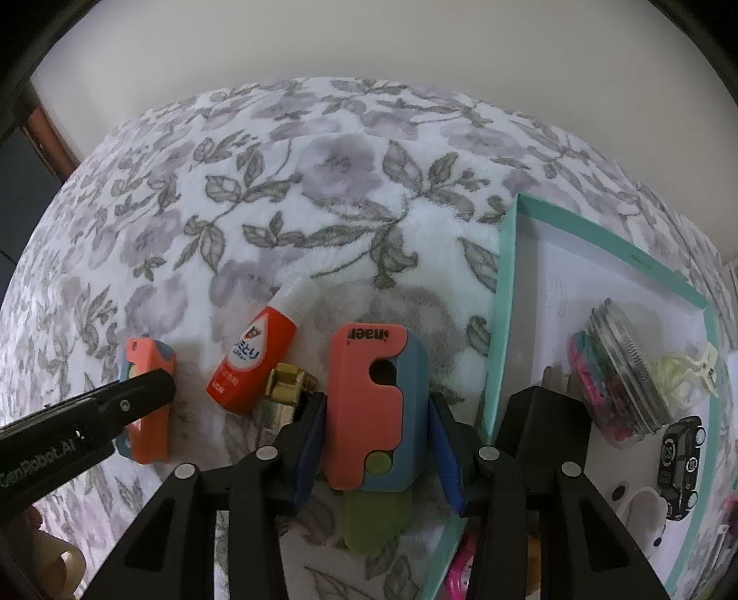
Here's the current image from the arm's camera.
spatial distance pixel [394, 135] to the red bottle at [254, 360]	21 centimetres
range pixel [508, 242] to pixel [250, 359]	14 centimetres
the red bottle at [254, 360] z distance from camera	12 centimetres
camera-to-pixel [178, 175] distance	20 centimetres
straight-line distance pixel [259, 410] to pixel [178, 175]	24 centimetres
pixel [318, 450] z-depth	10 centimetres
